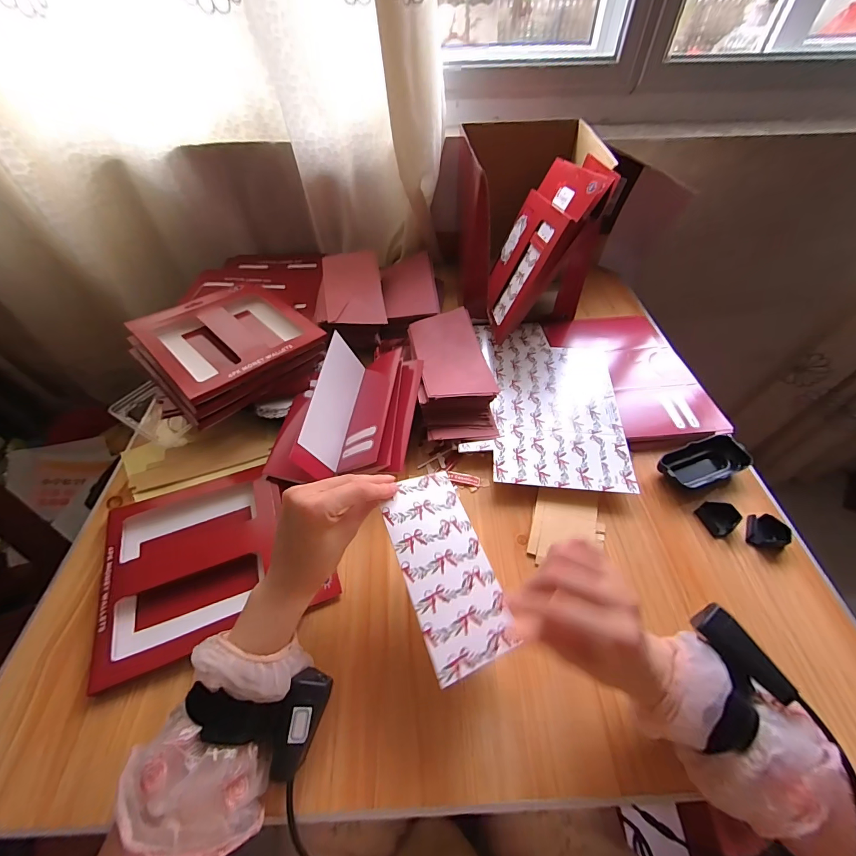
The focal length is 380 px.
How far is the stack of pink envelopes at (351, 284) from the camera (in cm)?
63.8
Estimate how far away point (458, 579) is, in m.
0.346
